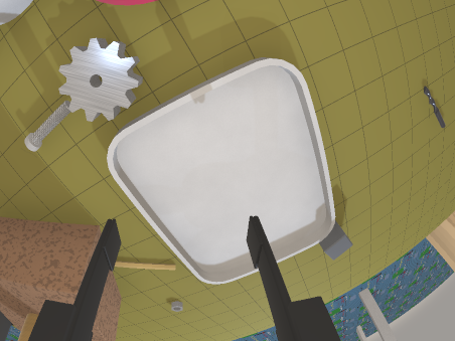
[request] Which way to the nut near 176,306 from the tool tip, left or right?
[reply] Left
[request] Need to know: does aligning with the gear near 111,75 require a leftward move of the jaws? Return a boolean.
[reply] True
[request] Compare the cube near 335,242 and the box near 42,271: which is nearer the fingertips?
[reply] The box
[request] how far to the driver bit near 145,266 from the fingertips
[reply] About 0.09 meters
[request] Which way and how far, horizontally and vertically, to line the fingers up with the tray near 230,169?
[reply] Right: 0.03 meters, then up: 0.02 meters
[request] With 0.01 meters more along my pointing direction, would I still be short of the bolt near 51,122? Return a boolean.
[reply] True
